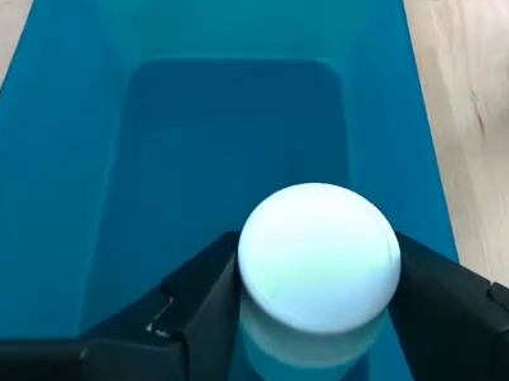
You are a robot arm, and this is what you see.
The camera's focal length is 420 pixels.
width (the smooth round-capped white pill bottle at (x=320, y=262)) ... 34mm.
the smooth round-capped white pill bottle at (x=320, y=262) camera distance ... 90mm.
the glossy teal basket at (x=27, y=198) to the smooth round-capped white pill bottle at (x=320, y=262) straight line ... 96mm.
